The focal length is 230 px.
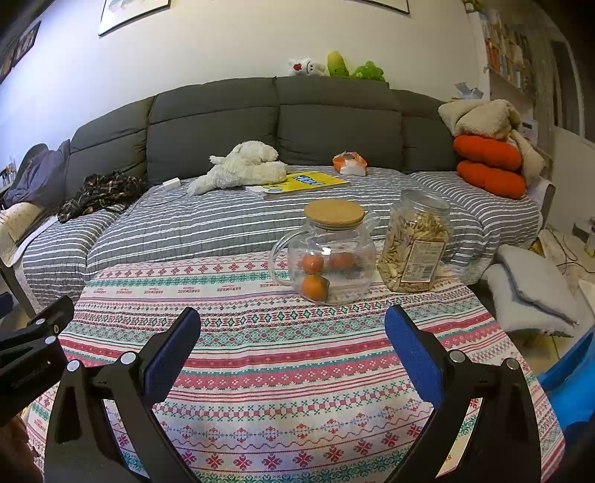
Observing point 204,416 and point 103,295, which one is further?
point 103,295

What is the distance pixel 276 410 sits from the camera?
19.0 centimetres

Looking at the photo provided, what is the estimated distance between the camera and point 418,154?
894 mm

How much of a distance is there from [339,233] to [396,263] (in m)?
0.124

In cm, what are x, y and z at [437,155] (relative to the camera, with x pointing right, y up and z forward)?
(70.3, 44.1, 88.7)

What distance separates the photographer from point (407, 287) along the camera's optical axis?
0.331 metres

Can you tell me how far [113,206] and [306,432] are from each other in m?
0.856

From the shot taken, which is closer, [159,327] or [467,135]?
[159,327]

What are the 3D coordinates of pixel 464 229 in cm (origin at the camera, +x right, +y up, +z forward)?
(47.6, 4.7, 50.6)

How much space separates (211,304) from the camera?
1.078ft

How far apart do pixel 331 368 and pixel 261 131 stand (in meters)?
0.859

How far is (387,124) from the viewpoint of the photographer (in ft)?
2.824

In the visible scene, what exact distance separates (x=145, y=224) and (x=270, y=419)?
18.76 inches

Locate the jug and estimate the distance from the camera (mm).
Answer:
(327, 253), 302 mm

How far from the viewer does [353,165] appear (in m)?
0.737

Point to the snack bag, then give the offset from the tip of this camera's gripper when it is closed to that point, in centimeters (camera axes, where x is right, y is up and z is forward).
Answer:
[349,163], offset (19.5, 32.2, 61.1)

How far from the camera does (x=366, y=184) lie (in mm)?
630

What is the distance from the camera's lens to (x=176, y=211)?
19.44 inches

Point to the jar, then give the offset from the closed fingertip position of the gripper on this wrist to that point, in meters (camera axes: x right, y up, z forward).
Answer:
(415, 241), offset (0.172, 0.043, 0.163)

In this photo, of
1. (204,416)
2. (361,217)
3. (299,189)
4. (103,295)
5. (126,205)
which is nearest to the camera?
(204,416)
